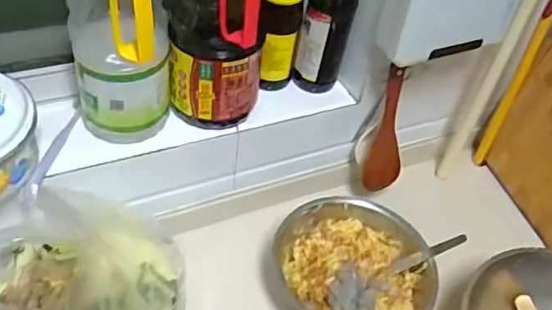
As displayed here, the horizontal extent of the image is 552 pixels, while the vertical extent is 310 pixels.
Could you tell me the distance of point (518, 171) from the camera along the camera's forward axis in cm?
96.3

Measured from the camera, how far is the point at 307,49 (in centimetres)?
77.0

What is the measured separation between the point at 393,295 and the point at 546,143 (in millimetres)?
408

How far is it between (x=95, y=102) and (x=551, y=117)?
708mm

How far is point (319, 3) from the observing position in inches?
28.68

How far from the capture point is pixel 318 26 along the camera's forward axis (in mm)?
744

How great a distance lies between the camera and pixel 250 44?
648mm

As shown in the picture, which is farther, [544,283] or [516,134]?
[516,134]

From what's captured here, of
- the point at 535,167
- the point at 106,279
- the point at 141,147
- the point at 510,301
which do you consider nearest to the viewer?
the point at 106,279

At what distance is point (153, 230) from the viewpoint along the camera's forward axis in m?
0.69

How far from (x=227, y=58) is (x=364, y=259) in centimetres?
35.4

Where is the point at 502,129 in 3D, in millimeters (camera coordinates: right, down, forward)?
(407, -46, 983)

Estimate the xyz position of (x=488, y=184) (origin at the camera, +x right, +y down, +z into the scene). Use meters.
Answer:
(0.381, 0.052, 0.985)

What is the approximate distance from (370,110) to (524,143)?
1.028ft

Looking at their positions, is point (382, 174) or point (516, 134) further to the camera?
point (516, 134)

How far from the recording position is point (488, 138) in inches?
39.84

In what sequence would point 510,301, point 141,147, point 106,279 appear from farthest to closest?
point 510,301 → point 141,147 → point 106,279

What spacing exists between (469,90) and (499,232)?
259 mm

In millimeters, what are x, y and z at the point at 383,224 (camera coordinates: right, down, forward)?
(159, 103, 814)

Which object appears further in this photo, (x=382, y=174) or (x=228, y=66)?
(x=382, y=174)

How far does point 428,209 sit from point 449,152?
0.11 meters

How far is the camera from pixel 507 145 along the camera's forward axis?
980 millimetres

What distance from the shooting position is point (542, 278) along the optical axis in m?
0.77
